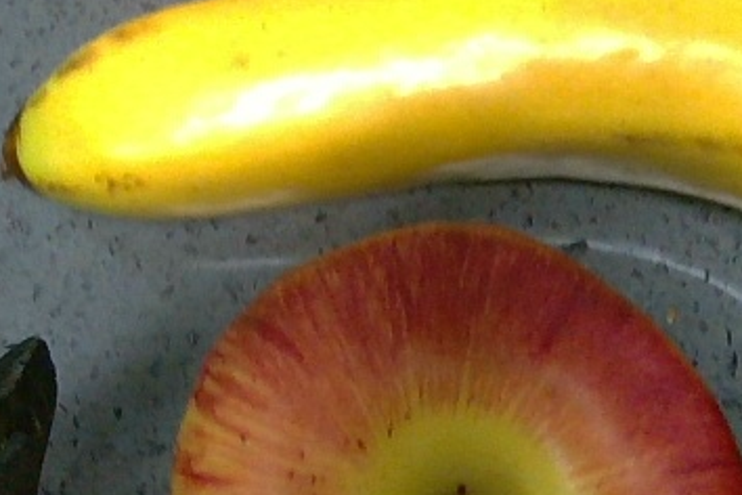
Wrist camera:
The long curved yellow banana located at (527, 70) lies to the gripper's right.
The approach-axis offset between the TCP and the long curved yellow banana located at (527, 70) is 4.2 cm.
